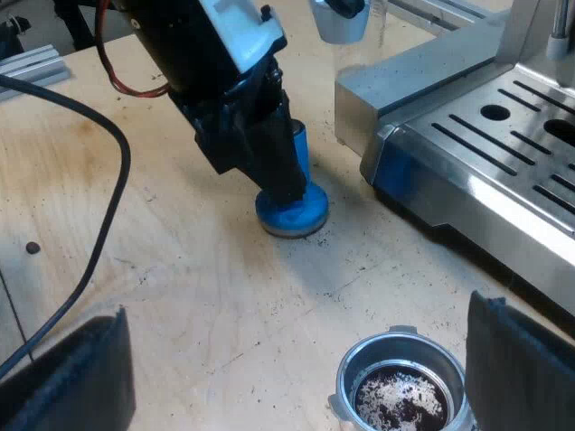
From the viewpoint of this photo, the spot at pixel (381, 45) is 499 mm away.
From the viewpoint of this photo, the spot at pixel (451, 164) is 336 mm away.
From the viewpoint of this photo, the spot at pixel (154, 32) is 271 mm away.
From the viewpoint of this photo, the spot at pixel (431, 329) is 317 mm away.
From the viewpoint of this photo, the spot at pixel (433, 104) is 387 mm away.
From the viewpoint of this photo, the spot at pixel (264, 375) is 303 mm away.
